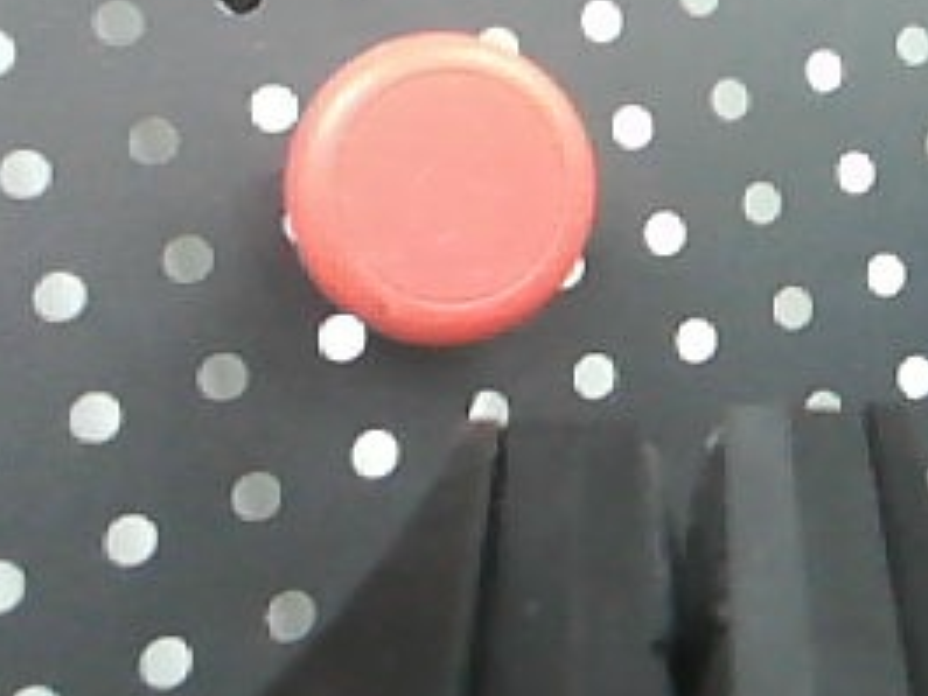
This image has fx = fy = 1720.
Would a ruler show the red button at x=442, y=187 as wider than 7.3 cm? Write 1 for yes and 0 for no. 0
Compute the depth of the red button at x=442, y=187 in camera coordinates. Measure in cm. 21.1
